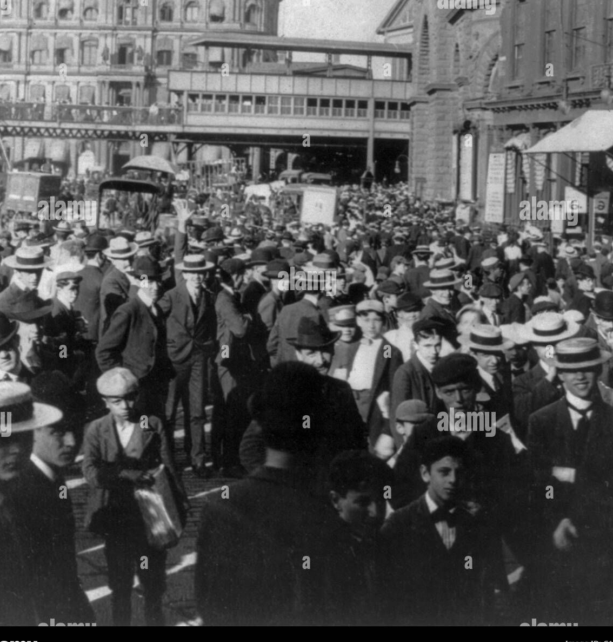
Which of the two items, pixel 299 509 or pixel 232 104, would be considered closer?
pixel 299 509

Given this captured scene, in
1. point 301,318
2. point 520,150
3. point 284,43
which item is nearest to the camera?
point 301,318

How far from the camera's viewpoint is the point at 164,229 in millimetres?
21542

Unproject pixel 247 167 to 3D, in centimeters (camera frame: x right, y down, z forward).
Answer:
(-308, -798, 5634)

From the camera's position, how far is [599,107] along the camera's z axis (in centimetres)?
2333

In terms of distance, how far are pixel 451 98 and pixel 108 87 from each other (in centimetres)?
1697

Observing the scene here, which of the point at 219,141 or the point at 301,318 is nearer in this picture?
the point at 301,318

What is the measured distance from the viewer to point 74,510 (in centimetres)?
754

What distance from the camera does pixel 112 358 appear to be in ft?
25.9

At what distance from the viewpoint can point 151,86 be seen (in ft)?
170

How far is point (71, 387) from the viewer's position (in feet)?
19.8

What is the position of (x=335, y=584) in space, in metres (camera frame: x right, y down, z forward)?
(0.11, 0.99, 4.07)

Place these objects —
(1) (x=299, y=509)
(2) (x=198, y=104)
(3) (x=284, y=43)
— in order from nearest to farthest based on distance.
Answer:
1. (1) (x=299, y=509)
2. (3) (x=284, y=43)
3. (2) (x=198, y=104)

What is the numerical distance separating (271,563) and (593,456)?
7.45ft

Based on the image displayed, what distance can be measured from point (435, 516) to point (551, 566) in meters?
0.92

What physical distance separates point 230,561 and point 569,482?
2.31 m

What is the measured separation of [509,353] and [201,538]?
4.16m

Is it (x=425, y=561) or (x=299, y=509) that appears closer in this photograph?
(x=299, y=509)

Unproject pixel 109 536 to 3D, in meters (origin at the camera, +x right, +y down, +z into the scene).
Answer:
(-1.02, 1.11, 5.64)

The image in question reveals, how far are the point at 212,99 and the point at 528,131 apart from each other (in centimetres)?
2719

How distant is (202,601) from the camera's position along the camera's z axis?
3.87 metres

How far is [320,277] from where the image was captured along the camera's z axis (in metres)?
8.91

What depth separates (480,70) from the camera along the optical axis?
104 ft
